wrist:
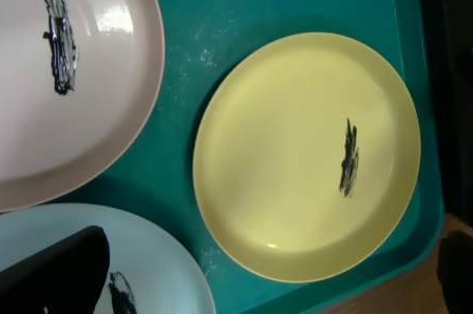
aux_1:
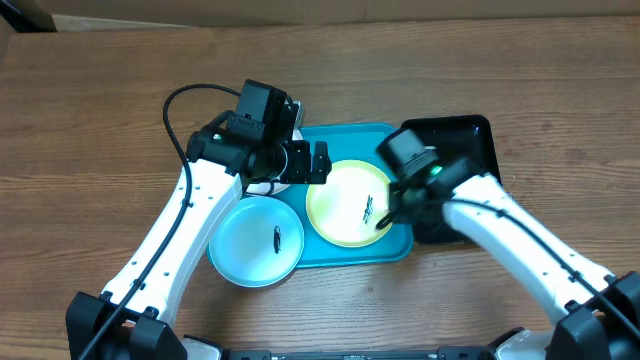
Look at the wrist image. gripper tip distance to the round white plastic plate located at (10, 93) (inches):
7.3
